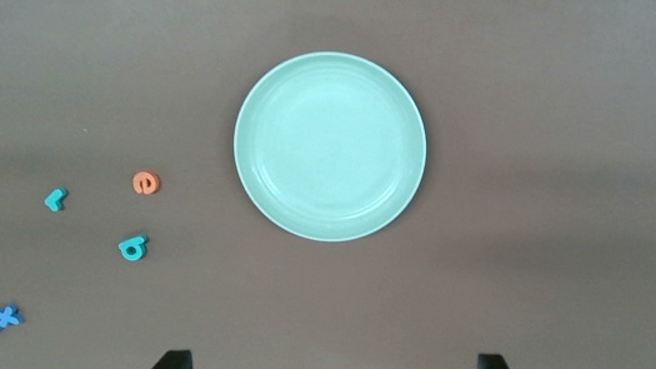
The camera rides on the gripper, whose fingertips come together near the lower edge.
fingertips → the blue plate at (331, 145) = 37 centimeters.
